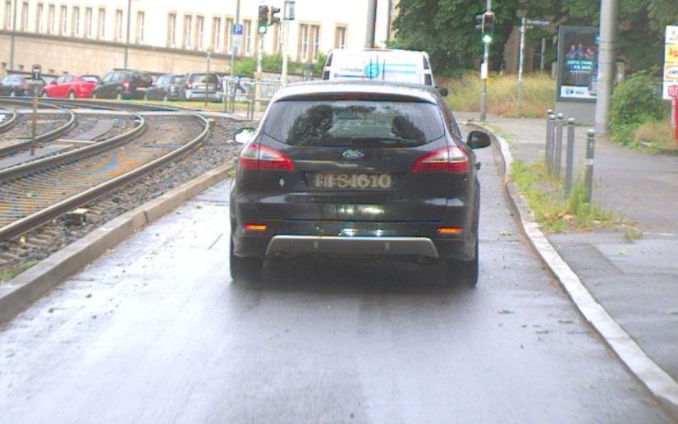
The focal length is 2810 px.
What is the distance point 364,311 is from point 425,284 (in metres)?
0.63

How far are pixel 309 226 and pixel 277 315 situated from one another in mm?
1918

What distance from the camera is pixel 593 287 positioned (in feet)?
65.2

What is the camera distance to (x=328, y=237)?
19.2 m

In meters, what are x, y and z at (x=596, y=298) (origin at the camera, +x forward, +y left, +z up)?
(19.14, -1.75, -0.58)

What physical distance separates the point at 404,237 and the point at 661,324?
267cm

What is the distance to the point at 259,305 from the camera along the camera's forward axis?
17.9 meters

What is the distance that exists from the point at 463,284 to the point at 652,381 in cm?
571

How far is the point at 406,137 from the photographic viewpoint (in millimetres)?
19211

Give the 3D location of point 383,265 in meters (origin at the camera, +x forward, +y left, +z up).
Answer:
(19.17, -0.31, -0.36)

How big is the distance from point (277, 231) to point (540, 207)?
11.9 m

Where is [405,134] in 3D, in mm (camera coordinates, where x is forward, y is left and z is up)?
(19197, -457, 527)

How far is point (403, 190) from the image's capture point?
19194 mm

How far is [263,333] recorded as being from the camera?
1609 cm

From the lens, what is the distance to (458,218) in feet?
63.0

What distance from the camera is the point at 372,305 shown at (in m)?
18.3

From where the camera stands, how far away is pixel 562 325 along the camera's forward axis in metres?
17.2
